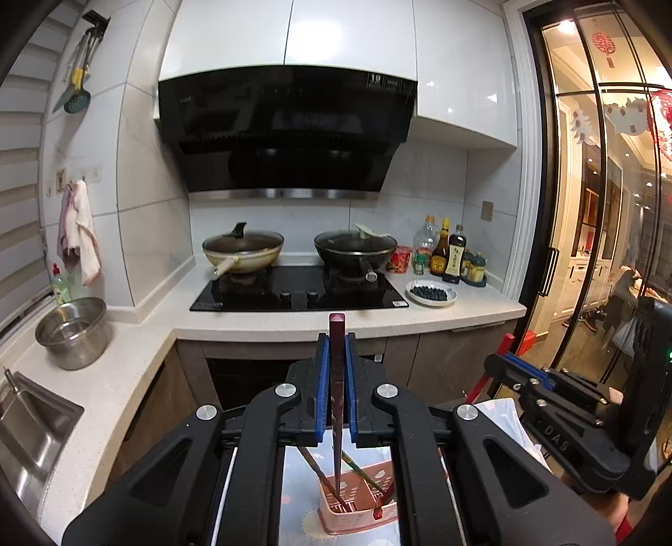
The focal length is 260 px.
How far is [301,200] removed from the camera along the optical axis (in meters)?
1.170

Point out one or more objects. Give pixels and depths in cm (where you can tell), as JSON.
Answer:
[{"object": "L-shaped white counter", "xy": [420, 319], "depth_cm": 80.1}, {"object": "black gas hob", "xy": [297, 290], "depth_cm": 95.3}, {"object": "dark maroon chopstick", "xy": [337, 378], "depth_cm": 11.5}, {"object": "sink", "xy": [29, 424]}, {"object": "steel colander", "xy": [73, 332]}, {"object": "pink utensil basket", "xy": [357, 513]}]

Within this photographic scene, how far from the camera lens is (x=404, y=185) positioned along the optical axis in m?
1.222

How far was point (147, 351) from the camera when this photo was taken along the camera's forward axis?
1.741 ft

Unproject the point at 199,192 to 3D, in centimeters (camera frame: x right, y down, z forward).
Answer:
(-61.8, -36.3, 101.3)

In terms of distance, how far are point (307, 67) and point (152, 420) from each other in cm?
109.9

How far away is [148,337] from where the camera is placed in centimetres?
59.0

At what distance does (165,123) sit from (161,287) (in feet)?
1.981

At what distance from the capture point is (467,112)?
74.9 centimetres

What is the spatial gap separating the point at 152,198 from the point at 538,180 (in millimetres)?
1476

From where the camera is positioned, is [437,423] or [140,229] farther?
[140,229]

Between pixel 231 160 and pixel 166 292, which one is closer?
pixel 166 292

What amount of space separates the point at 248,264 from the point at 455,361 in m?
0.855

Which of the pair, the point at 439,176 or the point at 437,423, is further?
the point at 439,176

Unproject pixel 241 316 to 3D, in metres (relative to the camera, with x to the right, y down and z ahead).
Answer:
(-0.295, 0.137, 0.760)

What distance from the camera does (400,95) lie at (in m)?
0.698

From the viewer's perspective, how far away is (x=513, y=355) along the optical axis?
0.165 meters

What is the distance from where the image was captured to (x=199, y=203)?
3.562 feet
